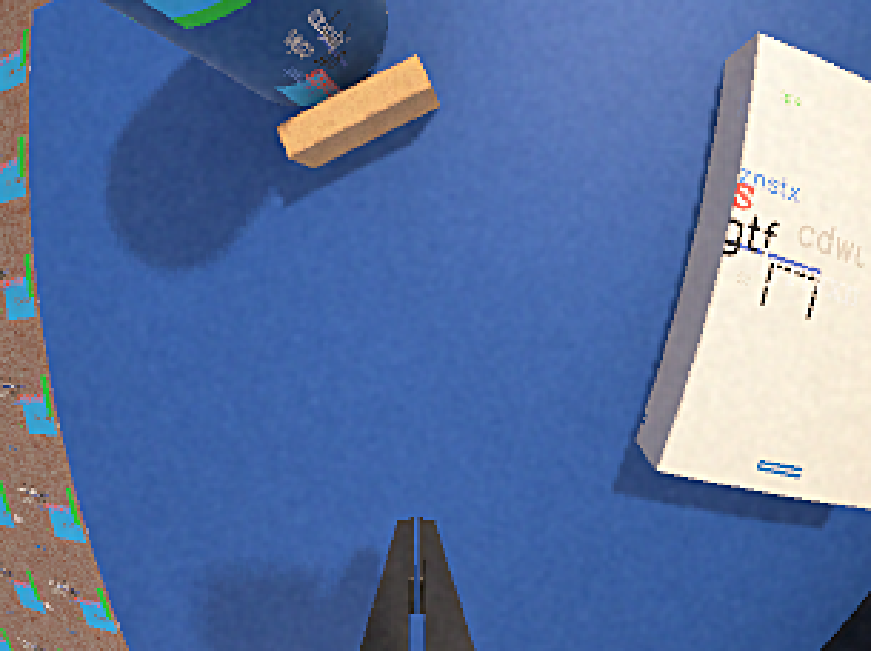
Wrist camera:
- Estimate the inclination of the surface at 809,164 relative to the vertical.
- 90°
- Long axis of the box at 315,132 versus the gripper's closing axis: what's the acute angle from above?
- 24°
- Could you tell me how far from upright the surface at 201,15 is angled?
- 0°
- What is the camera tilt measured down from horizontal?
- 80°
